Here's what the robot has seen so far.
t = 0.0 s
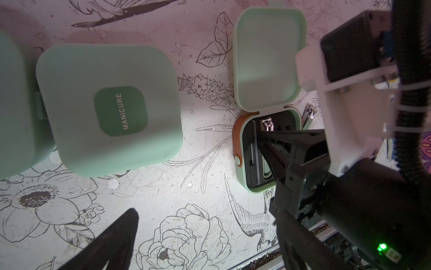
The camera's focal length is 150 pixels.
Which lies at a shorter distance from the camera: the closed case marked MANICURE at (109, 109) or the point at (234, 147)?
Of the closed case marked MANICURE at (109, 109) and the point at (234, 147), the one in front from the camera's view is the closed case marked MANICURE at (109, 109).
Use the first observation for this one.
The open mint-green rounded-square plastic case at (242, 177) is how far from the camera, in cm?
The depth of the open mint-green rounded-square plastic case at (242, 177) is 21.3 cm.
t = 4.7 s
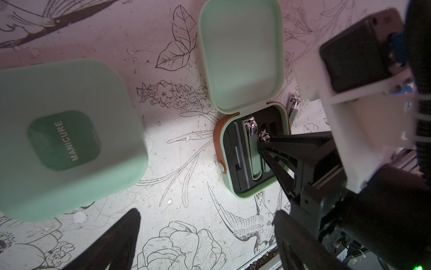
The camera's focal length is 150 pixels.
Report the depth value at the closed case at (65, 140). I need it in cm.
In this image, the depth of the closed case at (65, 140) is roughly 11.8 cm.
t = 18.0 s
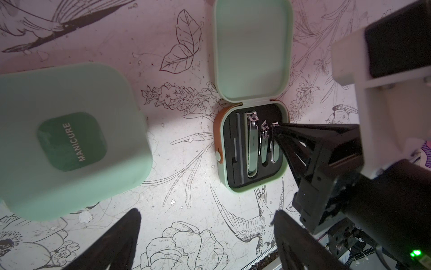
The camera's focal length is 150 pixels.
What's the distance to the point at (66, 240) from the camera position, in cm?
The z-distance from the camera to the point at (66, 240) is 15.2 cm.
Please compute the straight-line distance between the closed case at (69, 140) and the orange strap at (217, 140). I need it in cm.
The closed case at (69, 140) and the orange strap at (217, 140) sit about 13.9 cm from each other.
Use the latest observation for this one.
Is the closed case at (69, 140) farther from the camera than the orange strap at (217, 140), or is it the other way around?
Seen from the camera, of the closed case at (69, 140) and the orange strap at (217, 140) the further one is the orange strap.
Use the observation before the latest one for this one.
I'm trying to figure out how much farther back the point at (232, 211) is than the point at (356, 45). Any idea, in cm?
How much farther the point at (232, 211) is than the point at (356, 45) from the camera: 14.3 cm.
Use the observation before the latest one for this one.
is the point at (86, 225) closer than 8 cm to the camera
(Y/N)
N
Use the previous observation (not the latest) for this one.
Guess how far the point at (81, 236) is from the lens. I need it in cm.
In camera coordinates, the point at (81, 236) has a depth of 15.5 cm.
